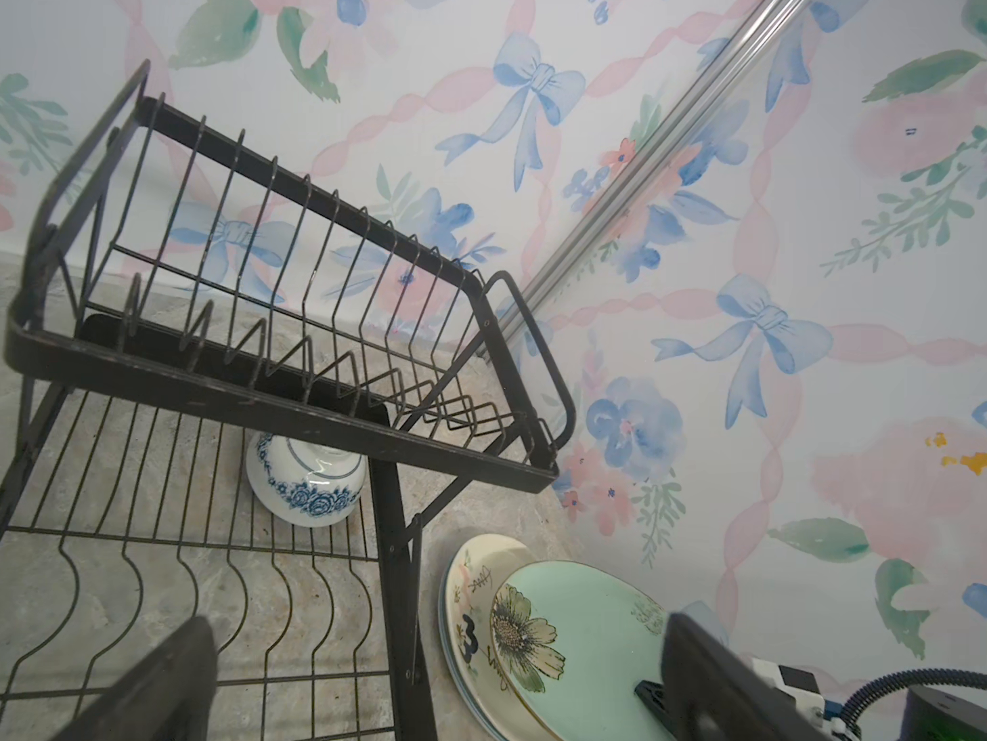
[request] Because of the raised tier, which side of the frame is the safe lane, right or left?
[reply] right
[request] Which way, left or right, is the correct direction to pan the camera to centre the raised tier?
[reply] left
